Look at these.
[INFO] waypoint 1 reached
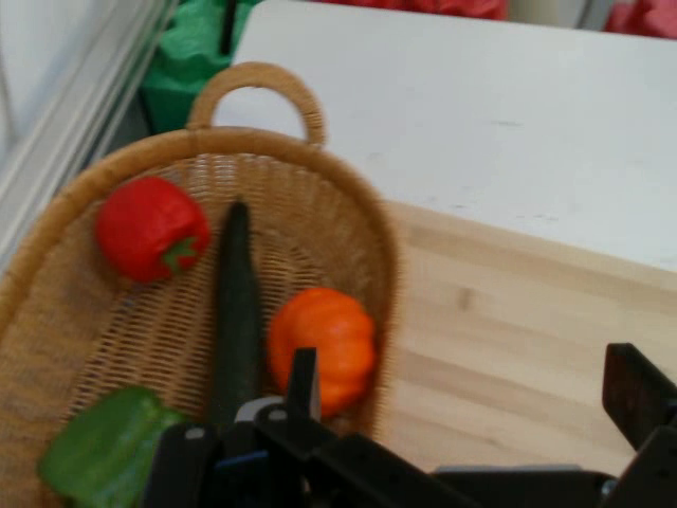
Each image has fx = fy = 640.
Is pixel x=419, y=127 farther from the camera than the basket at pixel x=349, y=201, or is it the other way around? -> pixel x=419, y=127
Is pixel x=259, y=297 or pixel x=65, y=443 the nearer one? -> pixel x=65, y=443
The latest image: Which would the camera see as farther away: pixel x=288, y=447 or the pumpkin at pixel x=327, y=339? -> pumpkin at pixel x=327, y=339
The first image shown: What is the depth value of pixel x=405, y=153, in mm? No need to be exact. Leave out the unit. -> 615
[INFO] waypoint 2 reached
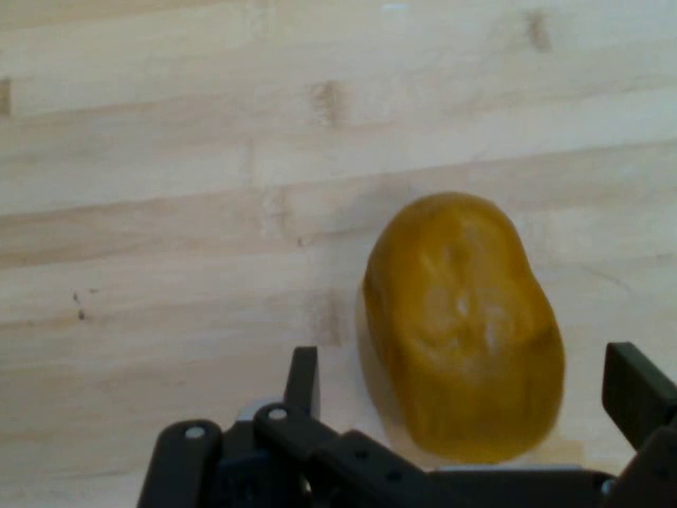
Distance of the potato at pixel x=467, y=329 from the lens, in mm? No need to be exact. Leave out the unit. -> 201
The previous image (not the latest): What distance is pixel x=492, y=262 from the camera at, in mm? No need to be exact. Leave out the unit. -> 532
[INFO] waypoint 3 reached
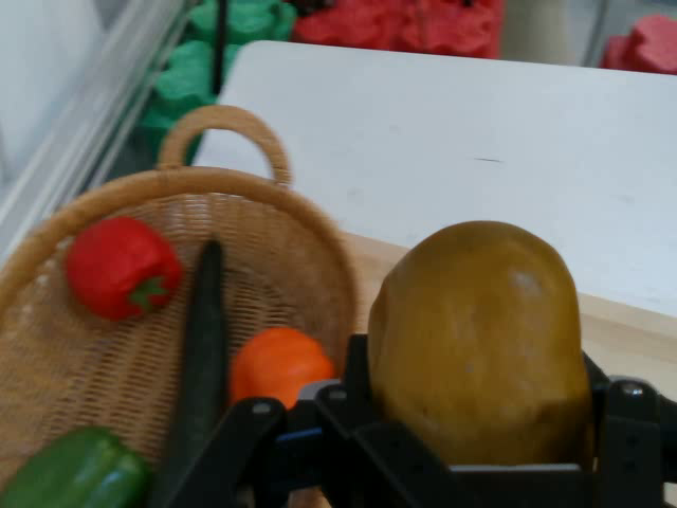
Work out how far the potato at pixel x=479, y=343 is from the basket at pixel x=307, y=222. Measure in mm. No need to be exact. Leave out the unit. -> 363
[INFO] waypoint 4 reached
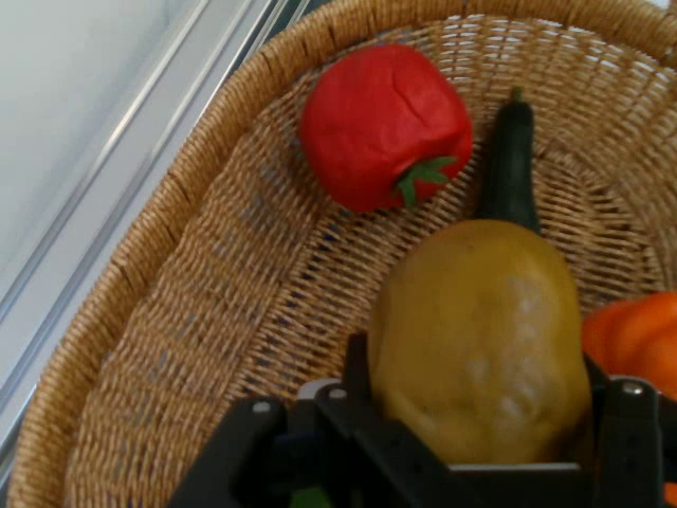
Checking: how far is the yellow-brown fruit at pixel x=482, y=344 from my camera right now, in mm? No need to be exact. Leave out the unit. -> 136
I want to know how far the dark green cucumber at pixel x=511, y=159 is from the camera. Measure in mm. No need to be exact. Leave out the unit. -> 306
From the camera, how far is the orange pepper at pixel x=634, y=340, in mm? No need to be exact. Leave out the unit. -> 219
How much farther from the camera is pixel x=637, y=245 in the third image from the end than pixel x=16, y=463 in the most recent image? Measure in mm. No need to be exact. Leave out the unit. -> 34
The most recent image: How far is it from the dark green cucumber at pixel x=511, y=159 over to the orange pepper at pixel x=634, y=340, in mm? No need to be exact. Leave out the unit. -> 115
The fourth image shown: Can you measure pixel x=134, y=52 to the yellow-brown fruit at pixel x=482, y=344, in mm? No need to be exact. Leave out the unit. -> 359
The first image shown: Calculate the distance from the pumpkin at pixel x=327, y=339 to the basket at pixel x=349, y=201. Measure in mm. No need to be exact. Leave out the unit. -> 136
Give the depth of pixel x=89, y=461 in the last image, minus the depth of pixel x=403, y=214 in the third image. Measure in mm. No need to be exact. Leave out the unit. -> -345
